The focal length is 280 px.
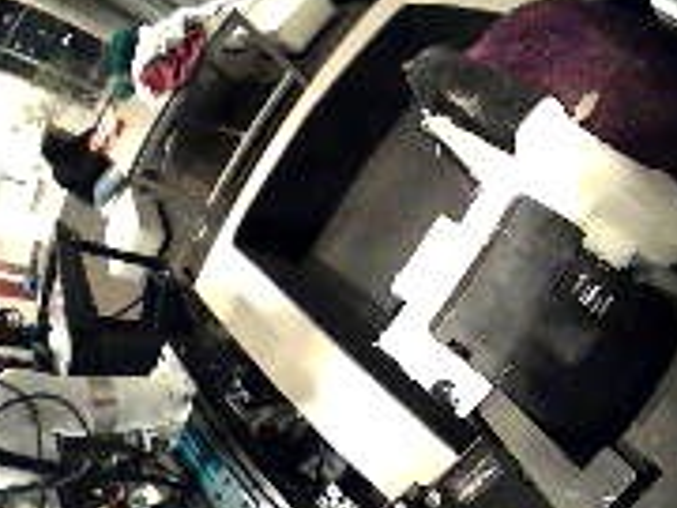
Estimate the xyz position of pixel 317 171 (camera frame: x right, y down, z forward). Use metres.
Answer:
(-0.028, -0.115, 0.387)

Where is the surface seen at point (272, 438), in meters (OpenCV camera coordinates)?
(-0.200, 0.549, 0.728)

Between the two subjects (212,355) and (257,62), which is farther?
(257,62)

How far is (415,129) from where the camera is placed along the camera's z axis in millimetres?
414

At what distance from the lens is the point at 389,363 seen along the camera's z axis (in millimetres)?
268

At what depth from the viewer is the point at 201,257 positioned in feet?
5.753

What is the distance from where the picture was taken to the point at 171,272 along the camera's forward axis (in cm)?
130.3

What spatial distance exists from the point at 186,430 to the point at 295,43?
2.054 meters

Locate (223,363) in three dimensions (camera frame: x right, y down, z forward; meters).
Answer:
(-0.416, 0.385, 0.926)

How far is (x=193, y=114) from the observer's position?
2.401m

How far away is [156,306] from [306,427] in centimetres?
106.2

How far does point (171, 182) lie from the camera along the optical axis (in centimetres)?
222.8

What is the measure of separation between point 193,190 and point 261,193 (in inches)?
76.75

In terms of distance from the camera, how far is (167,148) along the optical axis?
2500 mm

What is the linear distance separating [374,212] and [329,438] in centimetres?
33.7

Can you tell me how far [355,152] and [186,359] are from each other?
48.7 centimetres

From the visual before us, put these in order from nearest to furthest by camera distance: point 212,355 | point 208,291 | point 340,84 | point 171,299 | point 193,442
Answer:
point 340,84 < point 193,442 < point 208,291 < point 212,355 < point 171,299

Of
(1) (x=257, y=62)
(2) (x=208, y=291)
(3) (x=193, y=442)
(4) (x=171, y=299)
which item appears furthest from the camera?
(1) (x=257, y=62)

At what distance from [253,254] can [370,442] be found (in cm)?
29.5

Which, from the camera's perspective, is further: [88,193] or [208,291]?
[88,193]

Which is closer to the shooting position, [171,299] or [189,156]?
[171,299]

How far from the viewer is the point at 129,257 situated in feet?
3.909

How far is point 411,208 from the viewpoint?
38.4 centimetres
